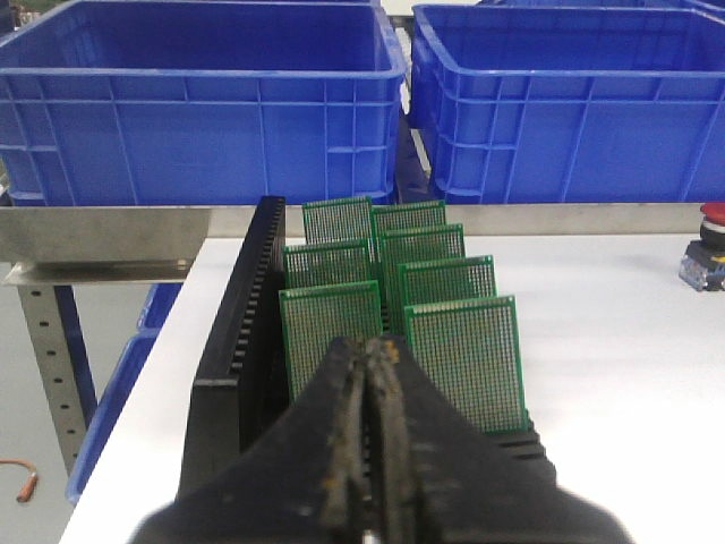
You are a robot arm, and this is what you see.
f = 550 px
Of point <697, 263> and the rack at <216, 341>, the one in front from the camera's view is the rack at <216, 341>.
In camera coordinates, point <458, 246> has a depth of 0.400 metres.
The extra depth of point <557, 424> over point <92, 513> is 0.068 metres.
